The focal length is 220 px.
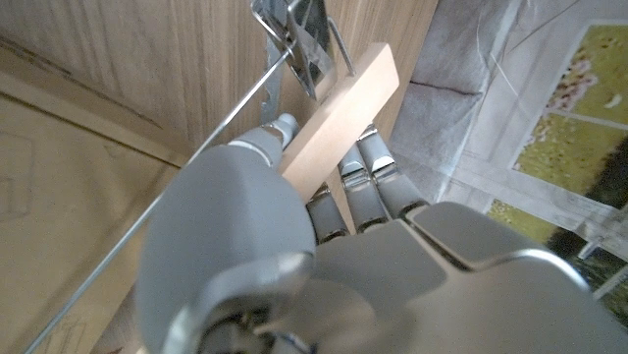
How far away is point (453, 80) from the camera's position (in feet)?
1.028

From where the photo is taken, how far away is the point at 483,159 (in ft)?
1.018

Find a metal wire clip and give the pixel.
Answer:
(298, 39)

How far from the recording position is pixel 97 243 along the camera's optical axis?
0.351 ft

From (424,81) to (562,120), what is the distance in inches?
6.57

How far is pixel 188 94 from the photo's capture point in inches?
6.39

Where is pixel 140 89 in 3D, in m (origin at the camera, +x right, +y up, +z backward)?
(-0.111, 0.056, -0.144)

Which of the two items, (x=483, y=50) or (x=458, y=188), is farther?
(x=458, y=188)

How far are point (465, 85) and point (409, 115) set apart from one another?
0.088 metres

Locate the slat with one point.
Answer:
[342,108]

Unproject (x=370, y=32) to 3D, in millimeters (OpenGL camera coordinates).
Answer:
(73, 161, -257)

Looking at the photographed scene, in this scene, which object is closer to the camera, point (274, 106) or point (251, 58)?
point (251, 58)

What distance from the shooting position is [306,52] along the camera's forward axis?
12.3 cm

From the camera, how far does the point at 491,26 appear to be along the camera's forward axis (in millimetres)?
271

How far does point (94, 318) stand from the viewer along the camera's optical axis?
125mm

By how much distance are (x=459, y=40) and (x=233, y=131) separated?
32.6 cm

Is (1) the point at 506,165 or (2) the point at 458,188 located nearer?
(1) the point at 506,165

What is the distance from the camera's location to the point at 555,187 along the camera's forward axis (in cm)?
26.1

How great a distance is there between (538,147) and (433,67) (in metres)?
0.167
